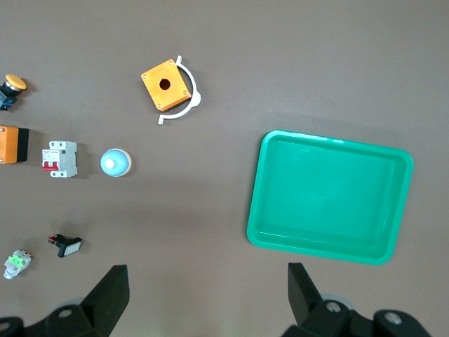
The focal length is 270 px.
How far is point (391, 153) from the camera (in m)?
0.581
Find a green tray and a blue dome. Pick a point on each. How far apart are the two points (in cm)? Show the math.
Green tray: pixel (330, 196), depth: about 61.7 cm
Blue dome: pixel (116, 159), depth: about 58.1 cm
Difference across the image: about 48.0 cm
Depth difference = 61.7 - 58.1 = 3.6 cm
Distance = sqrt(difference across the image^2 + depth difference^2) = sqrt(48.0^2 + 3.6^2) = 48.1 cm
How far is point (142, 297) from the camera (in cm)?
65.6
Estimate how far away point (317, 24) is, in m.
0.577
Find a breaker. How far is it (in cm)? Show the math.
Pixel: (59, 157)
Edge pixels: (59, 141), (59, 177)
Size in pixels = 177 - 141 = 36 px
Physical size: about 7.6 cm
Depth = focal length * physical size / size in pixels = 270 * 7.6 / 36 = 57.0 cm
